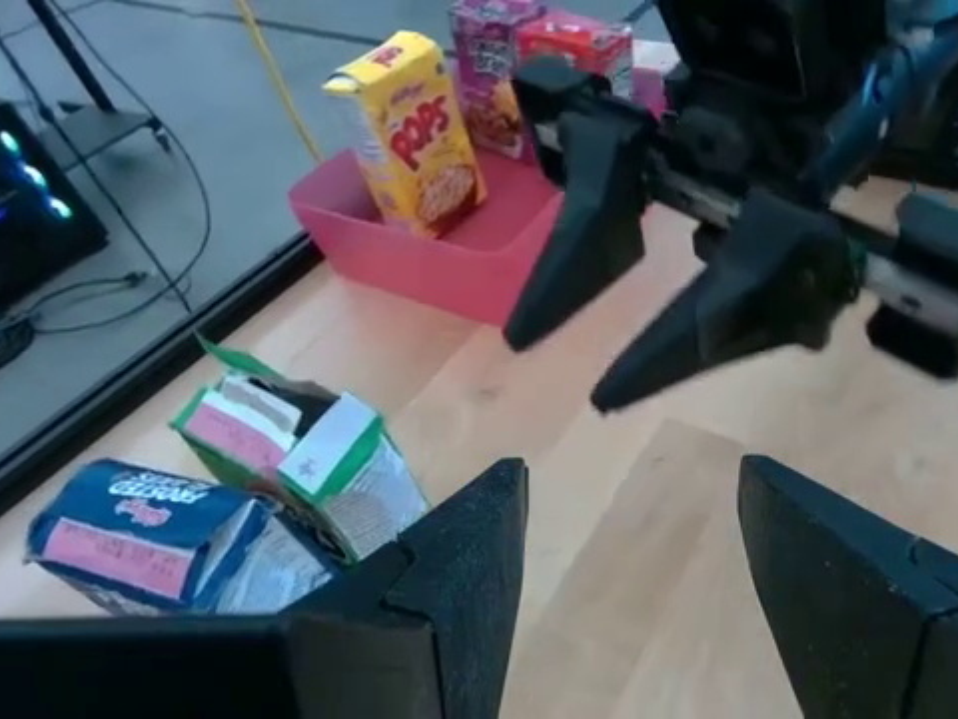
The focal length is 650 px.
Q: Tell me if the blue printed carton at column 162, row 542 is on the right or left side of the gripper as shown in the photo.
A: left
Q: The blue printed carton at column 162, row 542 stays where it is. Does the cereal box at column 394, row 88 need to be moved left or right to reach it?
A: left
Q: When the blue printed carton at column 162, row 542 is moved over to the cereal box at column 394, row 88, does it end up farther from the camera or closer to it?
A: farther
